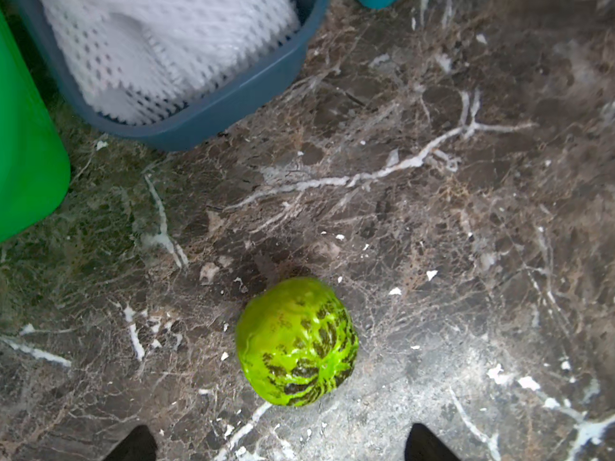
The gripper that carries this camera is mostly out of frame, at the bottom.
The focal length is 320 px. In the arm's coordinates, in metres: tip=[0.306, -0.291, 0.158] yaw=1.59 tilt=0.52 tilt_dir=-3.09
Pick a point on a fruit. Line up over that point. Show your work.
Fruit: pixel (296, 336)
Going straight down, the gripper lands at: (280, 372)
Gap right in the picture: about 0.008 m
Gap up in the picture: about 0.018 m
Picture right, in the arm's axes = (cos(yaw), sin(yaw)) = (cos(1.59), sin(1.59)) = (-0.019, 1.000)
Picture up, in the arm's axes = (-sin(yaw), cos(yaw)) = (-1.000, -0.019)
Move = gap right * picture right + gap up * picture up = 0.008 * (-0.019, 1.000) + 0.018 * (-1.000, -0.019) = (-0.018, 0.008) m
Target = tip + move = (0.306, -0.291) + (-0.018, 0.008) = (0.288, -0.283) m
Distance to move = sqrt((-0.018)^2 + 0.008^2) = 0.01970 m
Lined up to begin with (within 0.02 m)? 0.01970 < 0.02, so yes
